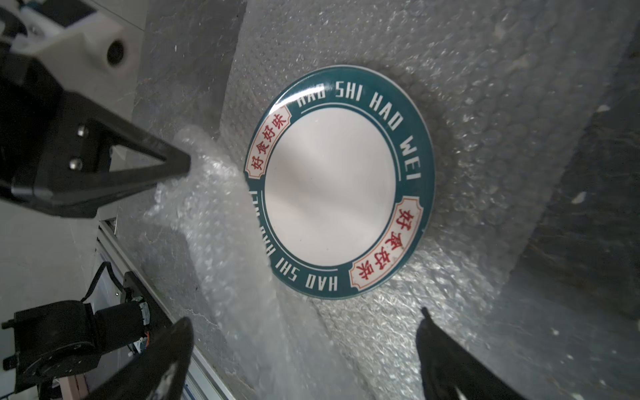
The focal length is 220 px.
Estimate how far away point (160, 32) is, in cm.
42.0
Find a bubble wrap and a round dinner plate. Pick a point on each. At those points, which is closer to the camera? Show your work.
Bubble wrap: pixel (503, 68), depth: about 14.3 cm
Round dinner plate: pixel (341, 171), depth: about 19.9 cm
Compare the depths: 14.3 < 19.9
Closer: bubble wrap
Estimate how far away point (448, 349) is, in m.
0.074
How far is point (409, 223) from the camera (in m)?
0.159
